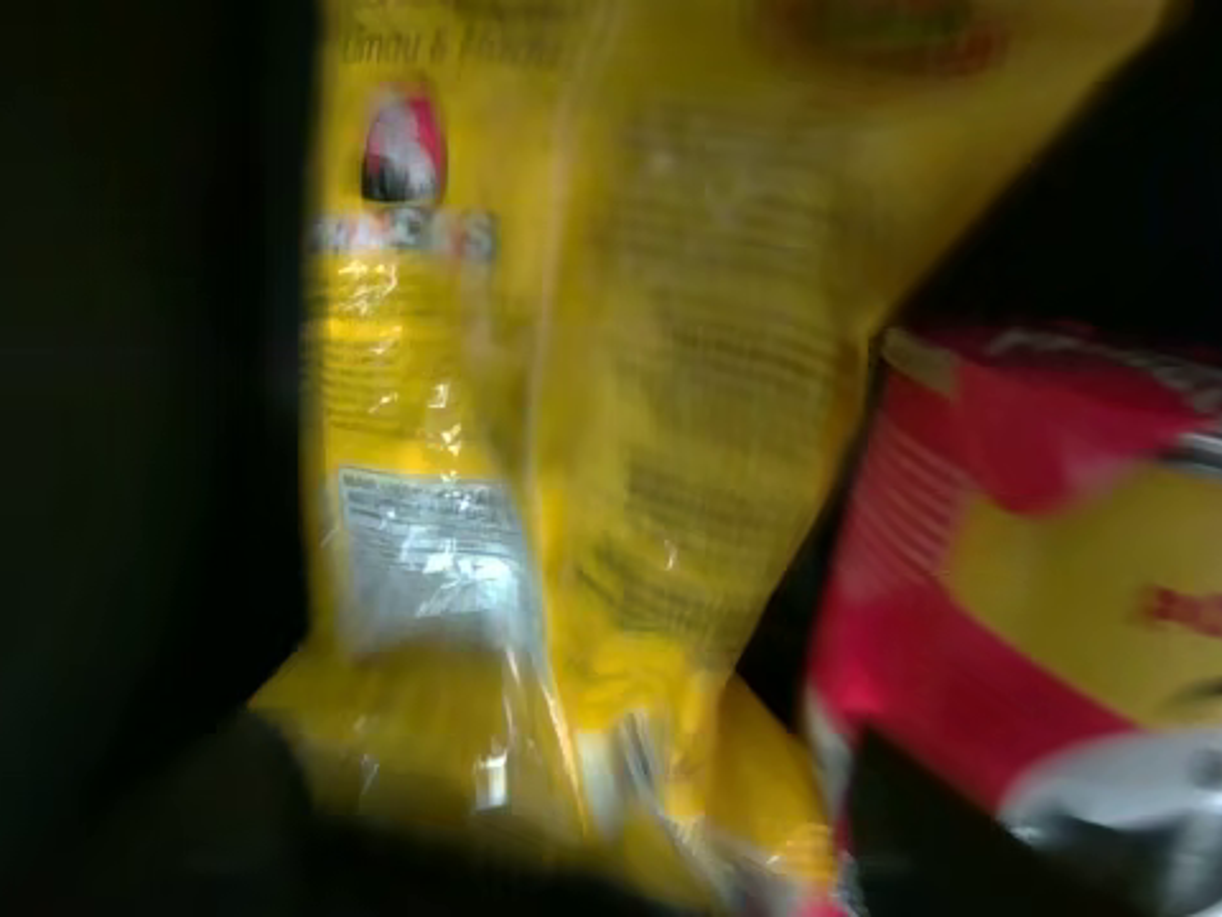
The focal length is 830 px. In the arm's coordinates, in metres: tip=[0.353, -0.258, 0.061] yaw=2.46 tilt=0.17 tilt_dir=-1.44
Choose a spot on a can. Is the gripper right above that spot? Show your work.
Can: at (1088, 635)
Spot straight below the gripper: (589, 517)
Offset right in the picture ~ 0.056 m
Offset up in the picture ~ 0.018 m (measured parallel to the ground, though from here the point appears below the landing spot)
Picture right, in the arm's axes = (cos(yaw), sin(yaw)) = (cos(2.46), sin(2.46)) = (-0.777, 0.630)
Picture up, in the arm's axes = (-sin(yaw), cos(yaw)) = (-0.630, -0.777)
Move = offset right * picture right + offset up * picture up = 0.056 * (-0.777, 0.630) + 0.018 * (-0.630, -0.777) = (-0.055, 0.021) m
Goal = tip + move = (0.353, -0.258) + (-0.055, 0.021) = (0.298, -0.237) m
Distance to move = sqrt((-0.055)**2 + 0.021**2) = 0.059 m
Lined up (within 0.02 m)? 0.059 >= 0.02, so no
